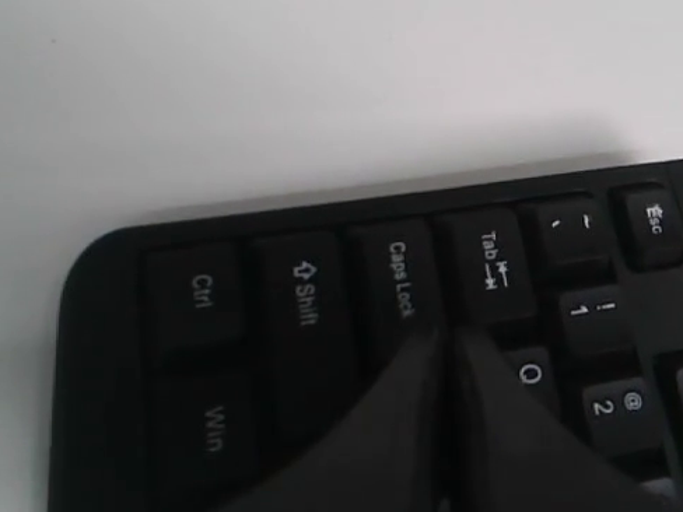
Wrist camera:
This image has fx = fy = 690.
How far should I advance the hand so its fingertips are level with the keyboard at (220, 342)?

About 11 mm along the axis.

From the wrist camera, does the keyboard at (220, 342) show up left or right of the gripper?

Hmm, left.

